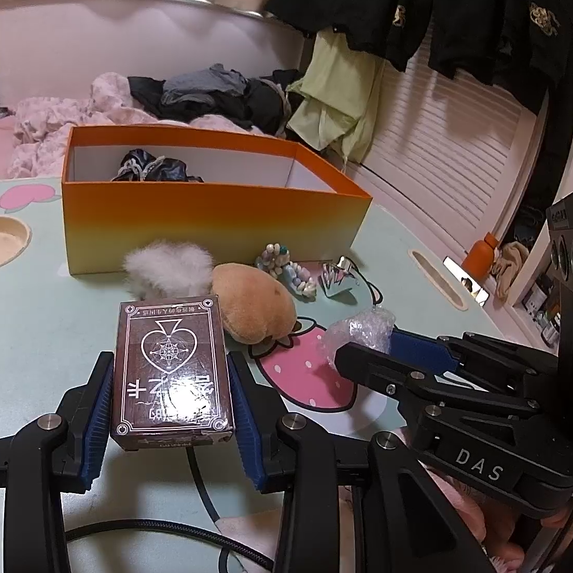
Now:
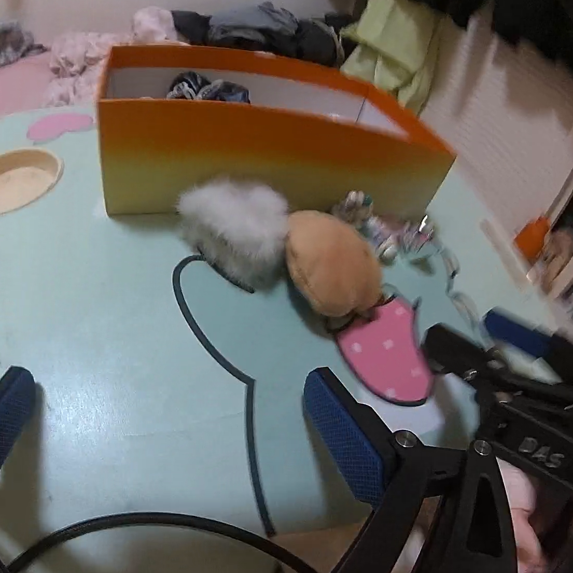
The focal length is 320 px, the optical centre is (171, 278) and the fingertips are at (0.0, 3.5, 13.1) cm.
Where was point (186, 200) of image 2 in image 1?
[130, 260]
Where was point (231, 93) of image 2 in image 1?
[171, 168]
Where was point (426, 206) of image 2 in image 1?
[349, 247]
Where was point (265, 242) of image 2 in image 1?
[191, 290]
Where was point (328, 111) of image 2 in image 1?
[259, 175]
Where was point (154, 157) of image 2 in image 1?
[105, 228]
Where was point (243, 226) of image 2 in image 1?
[174, 279]
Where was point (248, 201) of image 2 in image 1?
[178, 259]
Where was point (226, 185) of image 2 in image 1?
[162, 247]
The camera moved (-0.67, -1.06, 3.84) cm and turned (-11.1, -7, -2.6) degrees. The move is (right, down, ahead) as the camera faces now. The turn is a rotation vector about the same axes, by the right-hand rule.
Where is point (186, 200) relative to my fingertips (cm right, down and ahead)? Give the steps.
Same point in image 1: (130, 260)
Lens distortion: small
With the camera's turn undone = (130, 260) rotated by (11.1, 7, 2.6) degrees = (171, 196)
Parallax in x = 171 - 186 = -15 px
Pixels from centre = 171 - 171 = 0 px
Depth = (focal length * move right - pixels from centre * move ahead) / parallax = (320 * (-0.67) - 0 * 3.84) / (-15) = (-214.4 - 0) / (-15) = -214.4 / (-15) = 14.3 cm
Right of the camera = (x - centre x) * depth / focal length = (186 - 171) * 14.3 / 320 = 0.7 cm
Down from the camera = (y - centre y) * depth / focal length = (200 - 278) * 14.3 / 320 = -3.5 cm
Offset = (right, down, depth) - fingertips = (0.7, -3.5, 14.3) - (0.0, 3.5, 13.1) = (0.7, -7.0, 1.2) cm
If I closed now, would that point be between the fingertips? no
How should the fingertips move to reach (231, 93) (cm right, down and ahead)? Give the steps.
Same point in image 1: (171, 168)
Lens distortion: too large to triangulate
Depth ≈ 18.6 cm
Right of the camera ≈ 4.0 cm
Down from the camera ≈ -12.4 cm
Offset = (right, down, depth) - fingertips = (4.0, -12.4, 18.6) - (0.0, 3.5, 13.1) = (4.0, -15.9, 5.5) cm
If I closed now, would that point be between the fingertips? no
